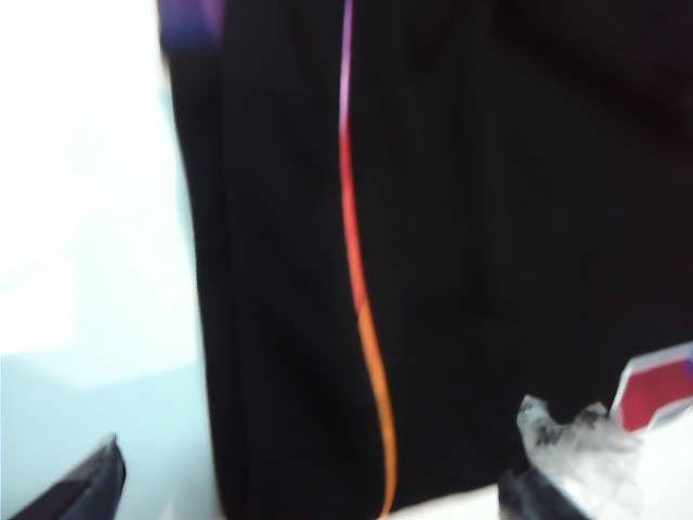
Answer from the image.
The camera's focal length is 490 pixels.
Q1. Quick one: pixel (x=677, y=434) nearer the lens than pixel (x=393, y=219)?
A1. No.

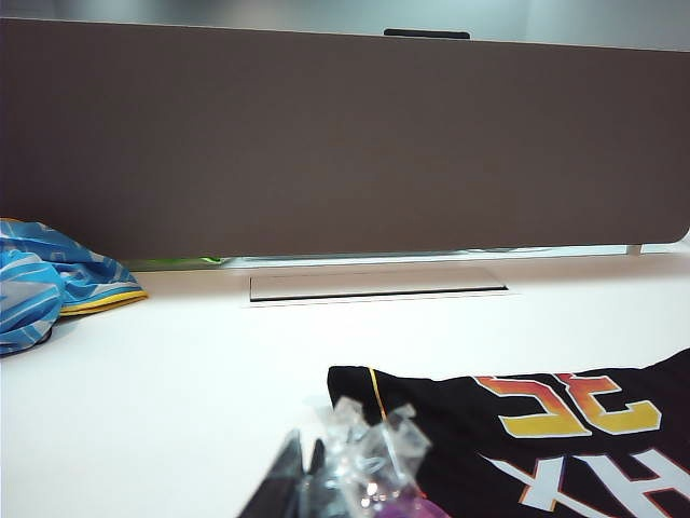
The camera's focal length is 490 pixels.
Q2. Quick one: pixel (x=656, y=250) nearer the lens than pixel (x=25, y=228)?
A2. No.

